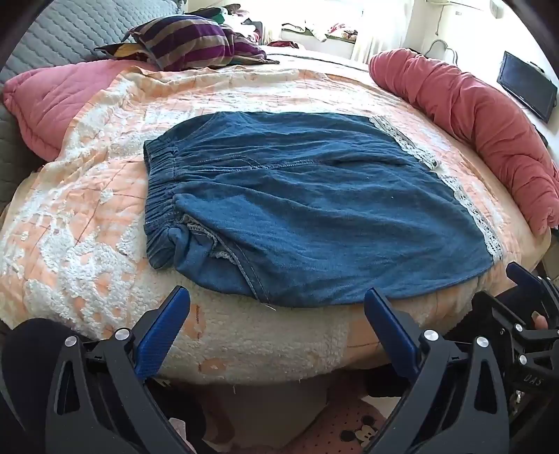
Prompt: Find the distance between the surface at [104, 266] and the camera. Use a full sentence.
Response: The surface at [104, 266] sits 6.0 inches from the camera.

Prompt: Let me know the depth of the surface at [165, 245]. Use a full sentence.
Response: The camera sees the surface at [165, 245] at a depth of 6.1 inches.

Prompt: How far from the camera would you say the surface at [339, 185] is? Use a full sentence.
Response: The z-distance from the camera to the surface at [339, 185] is 9.7 inches.

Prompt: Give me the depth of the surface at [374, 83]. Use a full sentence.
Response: From the look of it, the surface at [374, 83] is 31.3 inches from the camera.

